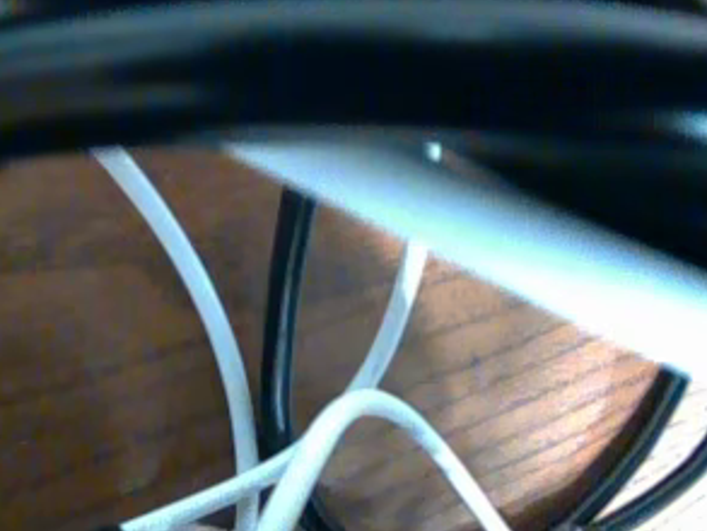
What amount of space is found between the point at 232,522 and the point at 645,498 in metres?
0.087

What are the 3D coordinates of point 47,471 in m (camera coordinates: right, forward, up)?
(-0.037, 0.094, -0.025)

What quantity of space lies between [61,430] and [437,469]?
0.194 ft

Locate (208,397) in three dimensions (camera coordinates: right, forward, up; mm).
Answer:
(-19, 104, -18)

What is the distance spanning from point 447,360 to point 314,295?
27 mm

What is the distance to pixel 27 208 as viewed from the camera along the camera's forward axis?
92mm

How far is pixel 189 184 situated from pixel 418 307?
0.134 ft

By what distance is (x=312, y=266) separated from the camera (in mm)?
112

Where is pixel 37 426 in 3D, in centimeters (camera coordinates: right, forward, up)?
(-3.8, 9.3, -1.9)

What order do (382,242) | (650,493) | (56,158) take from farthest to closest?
(650,493) → (382,242) → (56,158)

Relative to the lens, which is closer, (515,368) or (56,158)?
(56,158)

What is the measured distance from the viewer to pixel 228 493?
103 mm

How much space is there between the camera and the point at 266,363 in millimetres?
108

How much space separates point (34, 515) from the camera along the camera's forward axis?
0.093 metres

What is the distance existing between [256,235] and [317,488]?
3.8cm

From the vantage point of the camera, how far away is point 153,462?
0.101 metres

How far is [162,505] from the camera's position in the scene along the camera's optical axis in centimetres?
10.1

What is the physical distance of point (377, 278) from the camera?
118 millimetres

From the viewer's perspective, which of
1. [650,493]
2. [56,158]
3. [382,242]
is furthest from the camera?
[650,493]

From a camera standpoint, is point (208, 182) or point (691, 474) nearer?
point (208, 182)

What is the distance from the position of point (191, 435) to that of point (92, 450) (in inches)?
0.51

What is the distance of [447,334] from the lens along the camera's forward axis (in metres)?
0.125

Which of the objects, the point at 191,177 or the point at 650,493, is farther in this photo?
the point at 650,493
